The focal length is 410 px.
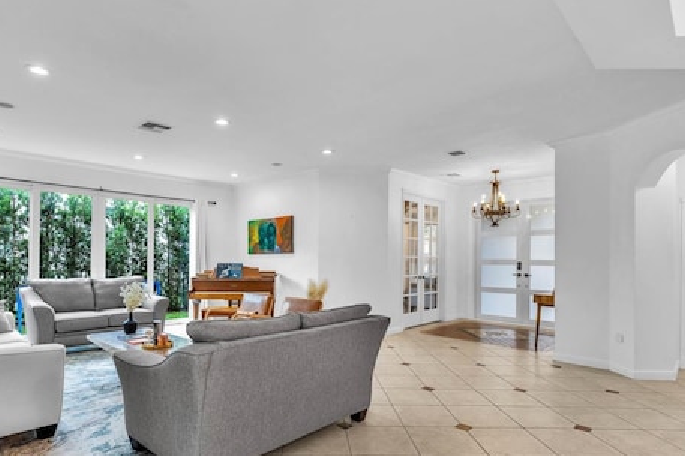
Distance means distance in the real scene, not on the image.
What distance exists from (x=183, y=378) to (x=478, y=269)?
6.91 metres

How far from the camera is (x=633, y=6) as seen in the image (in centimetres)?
219

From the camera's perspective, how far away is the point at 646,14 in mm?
2254

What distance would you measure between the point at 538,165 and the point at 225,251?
550 cm

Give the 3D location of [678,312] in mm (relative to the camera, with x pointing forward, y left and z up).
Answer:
(4597, -3522, -916)

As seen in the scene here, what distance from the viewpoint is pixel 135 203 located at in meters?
6.62

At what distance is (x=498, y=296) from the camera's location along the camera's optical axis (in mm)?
7709

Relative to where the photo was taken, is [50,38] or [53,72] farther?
[53,72]

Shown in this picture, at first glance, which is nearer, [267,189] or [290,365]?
[290,365]

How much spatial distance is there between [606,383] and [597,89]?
9.07ft

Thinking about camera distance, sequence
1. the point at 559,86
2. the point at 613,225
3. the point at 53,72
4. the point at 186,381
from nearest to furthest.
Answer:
the point at 186,381 < the point at 53,72 < the point at 559,86 < the point at 613,225

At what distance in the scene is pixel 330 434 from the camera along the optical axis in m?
2.76

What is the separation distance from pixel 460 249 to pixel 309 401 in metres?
6.17

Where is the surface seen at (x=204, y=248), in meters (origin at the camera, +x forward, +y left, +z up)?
(7.25, 2.55, -0.38)

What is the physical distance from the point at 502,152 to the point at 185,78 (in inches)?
164

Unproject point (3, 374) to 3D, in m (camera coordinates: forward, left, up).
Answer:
(2.25, 2.06, -0.89)

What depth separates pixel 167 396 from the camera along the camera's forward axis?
2037 millimetres

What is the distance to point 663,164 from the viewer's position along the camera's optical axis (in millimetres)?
4362

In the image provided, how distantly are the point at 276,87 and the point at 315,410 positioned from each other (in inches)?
99.2

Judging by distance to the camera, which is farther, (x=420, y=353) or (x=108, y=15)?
(x=420, y=353)

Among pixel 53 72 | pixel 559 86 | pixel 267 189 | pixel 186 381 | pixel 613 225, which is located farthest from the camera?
pixel 267 189

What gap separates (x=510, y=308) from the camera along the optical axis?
754cm

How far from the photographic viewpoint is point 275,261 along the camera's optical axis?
7.04 metres
